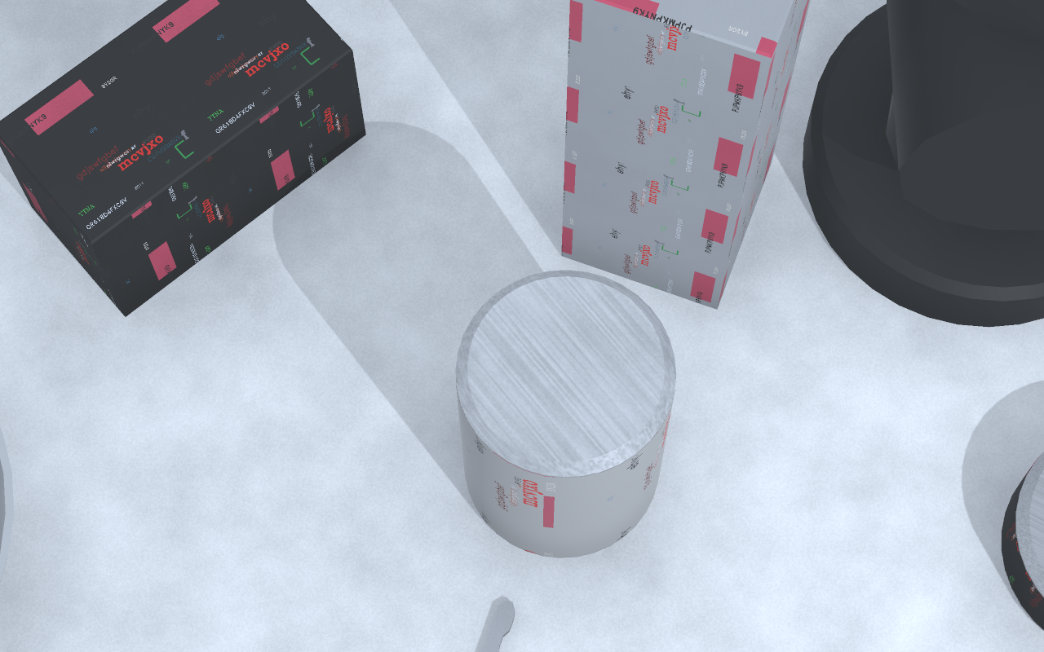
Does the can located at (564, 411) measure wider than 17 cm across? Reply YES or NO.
NO
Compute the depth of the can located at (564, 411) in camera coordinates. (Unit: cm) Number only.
72.0
